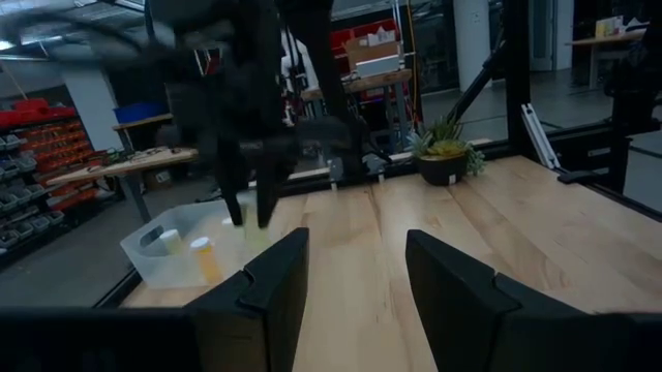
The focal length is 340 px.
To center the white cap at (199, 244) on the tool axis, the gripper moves 8 inches to the left and 7 inches down.
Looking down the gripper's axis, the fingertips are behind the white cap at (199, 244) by 12 inches.
